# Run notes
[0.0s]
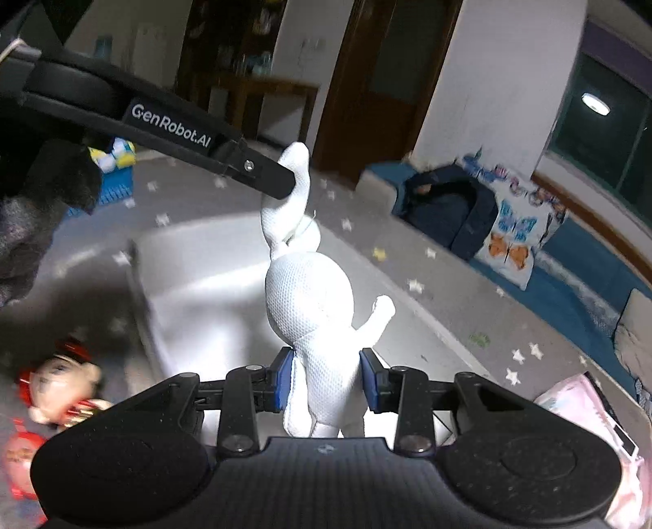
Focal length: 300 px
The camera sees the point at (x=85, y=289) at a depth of 253 millimeters.
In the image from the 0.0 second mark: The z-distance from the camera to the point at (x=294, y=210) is 163 millimeters.
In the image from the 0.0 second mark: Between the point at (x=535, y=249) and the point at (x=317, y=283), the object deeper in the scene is the point at (x=535, y=249).
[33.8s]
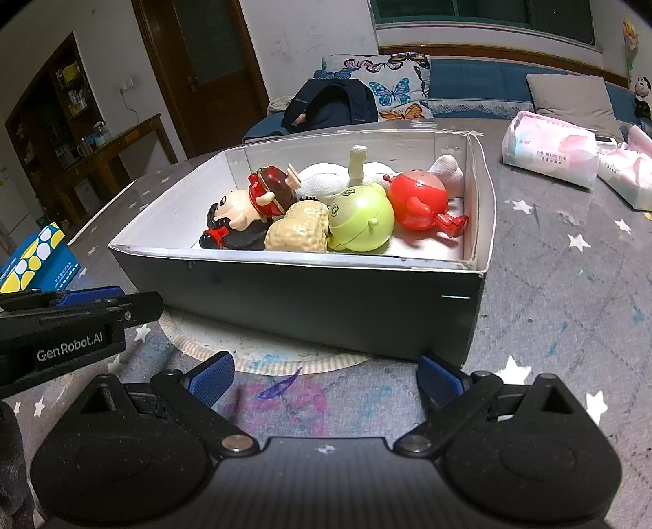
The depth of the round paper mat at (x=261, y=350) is 194 millimeters.
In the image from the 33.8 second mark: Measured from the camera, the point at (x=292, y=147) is 297 millimeters away.
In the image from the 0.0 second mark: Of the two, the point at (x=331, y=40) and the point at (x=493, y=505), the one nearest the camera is the point at (x=493, y=505).
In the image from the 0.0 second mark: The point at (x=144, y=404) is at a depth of 65 millimeters.
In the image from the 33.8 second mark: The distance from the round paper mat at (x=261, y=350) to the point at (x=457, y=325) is 125 millimeters.
